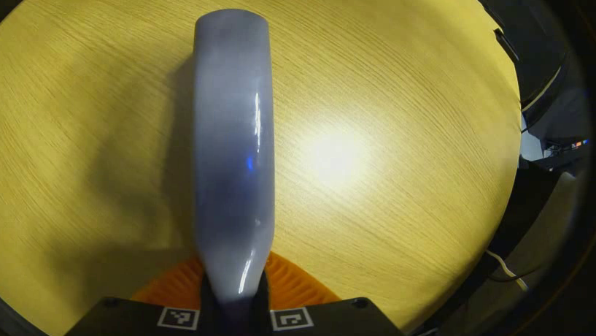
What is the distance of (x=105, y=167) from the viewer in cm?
9.2

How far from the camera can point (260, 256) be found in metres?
0.10

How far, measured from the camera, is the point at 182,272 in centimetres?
9.2

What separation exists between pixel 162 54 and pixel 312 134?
0.10m

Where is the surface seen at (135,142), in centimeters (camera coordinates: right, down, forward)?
(-8.2, -1.3, 9.7)

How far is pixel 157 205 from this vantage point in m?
0.10

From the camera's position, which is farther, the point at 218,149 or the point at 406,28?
the point at 406,28

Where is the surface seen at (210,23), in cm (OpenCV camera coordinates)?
(-3.4, -7.1, 7.7)

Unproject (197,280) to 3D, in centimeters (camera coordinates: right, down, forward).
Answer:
(-4.1, 6.0, 8.8)

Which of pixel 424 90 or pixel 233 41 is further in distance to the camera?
pixel 424 90

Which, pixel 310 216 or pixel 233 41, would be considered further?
pixel 310 216

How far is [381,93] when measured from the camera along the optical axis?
5.63 inches

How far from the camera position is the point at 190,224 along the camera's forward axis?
10.9 centimetres

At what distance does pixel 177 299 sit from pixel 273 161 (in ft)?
0.26

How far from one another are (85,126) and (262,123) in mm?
101

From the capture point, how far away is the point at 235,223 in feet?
0.28

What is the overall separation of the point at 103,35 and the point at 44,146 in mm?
91

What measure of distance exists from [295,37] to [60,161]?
170mm

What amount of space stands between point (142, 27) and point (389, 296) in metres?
0.29

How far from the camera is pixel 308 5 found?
5.01 inches

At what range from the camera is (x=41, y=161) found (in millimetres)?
76
